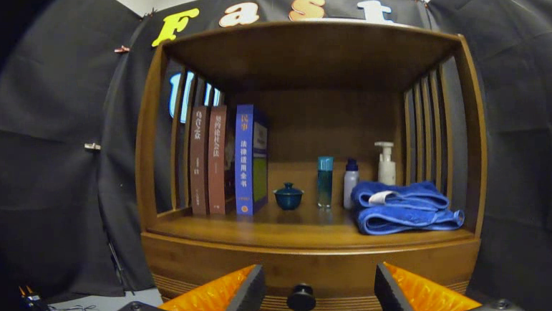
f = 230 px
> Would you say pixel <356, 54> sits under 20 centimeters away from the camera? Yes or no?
no
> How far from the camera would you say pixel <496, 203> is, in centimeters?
56.5
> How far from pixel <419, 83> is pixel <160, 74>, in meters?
0.573
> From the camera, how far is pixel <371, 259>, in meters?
0.259
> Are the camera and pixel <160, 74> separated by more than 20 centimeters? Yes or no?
yes
